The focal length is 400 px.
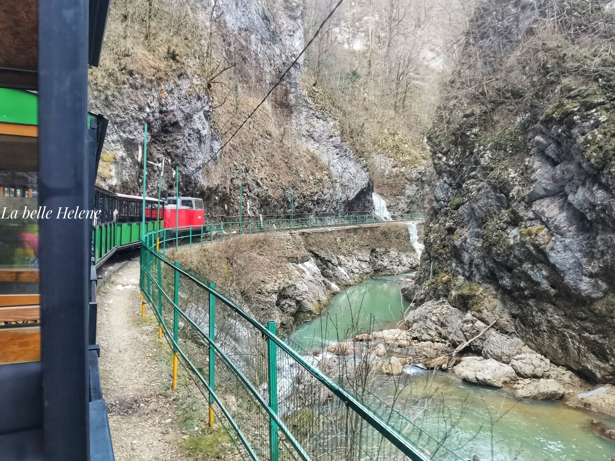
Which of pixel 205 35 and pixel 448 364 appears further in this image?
pixel 205 35

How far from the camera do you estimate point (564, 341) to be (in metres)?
12.5

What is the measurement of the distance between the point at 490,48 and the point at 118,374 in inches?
816

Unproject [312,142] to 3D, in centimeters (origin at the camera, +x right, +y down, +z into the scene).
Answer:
(64, -986, 4407)

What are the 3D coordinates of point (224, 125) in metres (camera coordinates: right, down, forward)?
(-7.02, -8.84, 33.53)

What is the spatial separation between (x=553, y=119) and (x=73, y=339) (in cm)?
1599

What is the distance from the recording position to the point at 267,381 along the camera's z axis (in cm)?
318

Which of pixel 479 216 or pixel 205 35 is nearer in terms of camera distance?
pixel 479 216

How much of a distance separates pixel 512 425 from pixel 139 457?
28.1 ft

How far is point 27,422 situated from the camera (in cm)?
114

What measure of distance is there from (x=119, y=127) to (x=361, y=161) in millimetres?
32653

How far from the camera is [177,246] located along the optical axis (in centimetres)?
1824

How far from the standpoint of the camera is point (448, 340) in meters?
14.8

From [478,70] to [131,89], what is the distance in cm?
1999

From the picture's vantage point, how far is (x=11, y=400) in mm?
1138

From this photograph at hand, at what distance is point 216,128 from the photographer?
32.1 metres

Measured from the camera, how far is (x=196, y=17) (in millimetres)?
34867

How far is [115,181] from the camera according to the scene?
22.9 meters

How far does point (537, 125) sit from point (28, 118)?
1702 centimetres

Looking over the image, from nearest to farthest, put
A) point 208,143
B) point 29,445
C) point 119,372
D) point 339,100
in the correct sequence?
point 29,445
point 119,372
point 208,143
point 339,100

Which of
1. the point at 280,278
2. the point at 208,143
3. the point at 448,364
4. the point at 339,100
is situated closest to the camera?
the point at 448,364

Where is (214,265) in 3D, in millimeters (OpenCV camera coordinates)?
(-4143, 1548, 17823)

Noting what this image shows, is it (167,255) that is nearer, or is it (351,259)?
(167,255)
